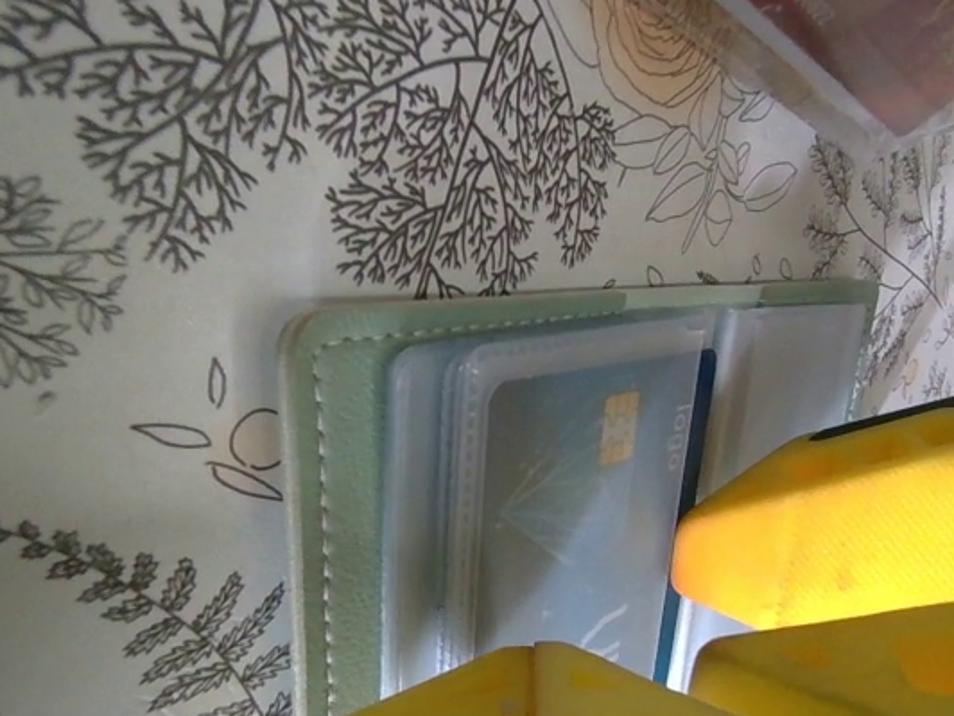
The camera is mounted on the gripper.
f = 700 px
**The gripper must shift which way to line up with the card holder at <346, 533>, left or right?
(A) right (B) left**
B

